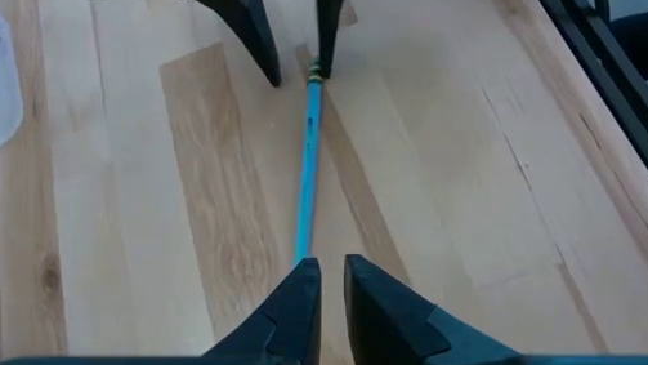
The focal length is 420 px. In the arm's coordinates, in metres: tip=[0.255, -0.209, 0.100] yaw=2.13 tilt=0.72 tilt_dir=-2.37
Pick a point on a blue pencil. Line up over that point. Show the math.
Blue pencil: pixel (316, 81)
Where the gripper would land: (350, 314)
Gap right in the picture ≈ -0.013 m
Gap up in the picture ≈ 0.136 m
Picture right, in the arm's axes = (cos(yaw), sin(yaw)) = (cos(2.13), sin(2.13)) = (-0.531, 0.848)
Picture up, in the arm's axes = (-sin(yaw), cos(yaw)) = (-0.848, -0.531)
Move = gap right · picture right + gap up · picture up = -0.013 · (-0.531, 0.848) + 0.136 · (-0.848, -0.531) = (-0.108, -0.083) m
Goal = tip + move = (0.255, -0.209) + (-0.108, -0.083) = (0.147, -0.292) m
Length of the move = √((-0.108)² + (-0.083)²) = 0.136 m
Lined up to begin with (within 0.02 m)? 0.136 ≥ 0.02, so no
